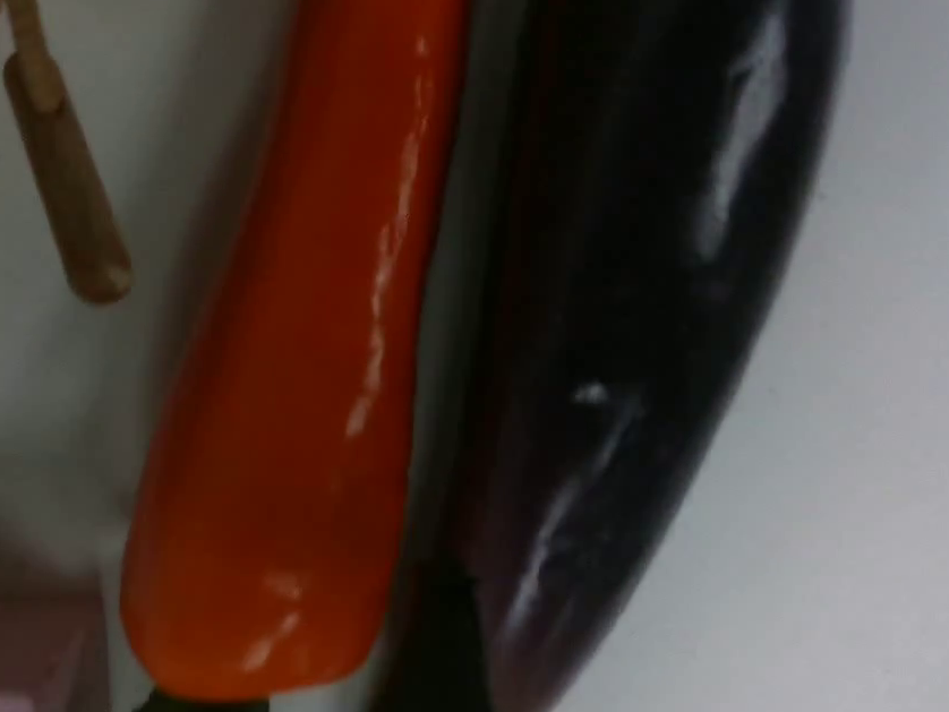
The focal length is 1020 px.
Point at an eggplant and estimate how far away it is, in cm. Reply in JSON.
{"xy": [625, 300], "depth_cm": 13.7}
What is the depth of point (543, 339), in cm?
14.2
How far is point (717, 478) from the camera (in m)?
0.172
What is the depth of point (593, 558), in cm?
14.7
